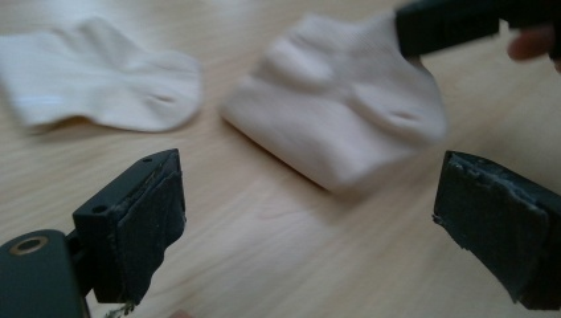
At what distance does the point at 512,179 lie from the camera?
0.228 feet

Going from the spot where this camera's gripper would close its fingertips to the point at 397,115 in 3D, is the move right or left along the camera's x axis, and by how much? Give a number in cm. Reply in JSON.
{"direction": "right", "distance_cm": 4.6}

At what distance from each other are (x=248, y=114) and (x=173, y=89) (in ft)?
0.20

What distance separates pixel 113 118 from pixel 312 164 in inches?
4.51

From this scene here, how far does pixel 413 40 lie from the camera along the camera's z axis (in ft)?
0.43

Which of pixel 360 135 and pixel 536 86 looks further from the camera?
pixel 536 86

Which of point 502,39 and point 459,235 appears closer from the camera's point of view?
point 459,235

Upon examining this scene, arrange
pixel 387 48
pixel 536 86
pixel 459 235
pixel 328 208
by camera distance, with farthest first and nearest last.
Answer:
1. pixel 536 86
2. pixel 328 208
3. pixel 387 48
4. pixel 459 235

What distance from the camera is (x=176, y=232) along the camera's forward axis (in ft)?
0.29

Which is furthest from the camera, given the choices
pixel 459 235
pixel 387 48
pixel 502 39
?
pixel 502 39

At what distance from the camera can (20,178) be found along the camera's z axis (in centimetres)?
13.5

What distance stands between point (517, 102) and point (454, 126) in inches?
3.88

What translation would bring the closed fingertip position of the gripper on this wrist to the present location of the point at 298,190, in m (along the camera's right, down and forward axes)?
(0.000, 0.010, 0.045)

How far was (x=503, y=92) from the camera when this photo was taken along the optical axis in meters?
0.27

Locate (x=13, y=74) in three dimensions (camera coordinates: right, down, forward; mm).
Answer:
(-150, -47, 160)

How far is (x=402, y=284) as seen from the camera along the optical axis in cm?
13.4

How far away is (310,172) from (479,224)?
3.51 inches

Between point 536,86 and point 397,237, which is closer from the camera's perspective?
point 397,237

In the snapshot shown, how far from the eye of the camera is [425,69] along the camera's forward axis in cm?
13.7

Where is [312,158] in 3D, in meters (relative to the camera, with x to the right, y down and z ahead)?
(0.017, 0.000, 0.151)

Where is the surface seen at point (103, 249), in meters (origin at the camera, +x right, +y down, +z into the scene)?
(-0.038, 0.019, 0.061)

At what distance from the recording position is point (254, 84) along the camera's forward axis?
6.26 inches

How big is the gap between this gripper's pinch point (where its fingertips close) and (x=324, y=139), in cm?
3.9

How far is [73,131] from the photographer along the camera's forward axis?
157 mm

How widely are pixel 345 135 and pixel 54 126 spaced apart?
0.519ft

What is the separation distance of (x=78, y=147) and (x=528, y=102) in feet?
1.19

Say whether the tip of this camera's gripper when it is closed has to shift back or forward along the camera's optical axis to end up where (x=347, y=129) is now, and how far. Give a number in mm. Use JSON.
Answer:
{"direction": "forward", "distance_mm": 31}
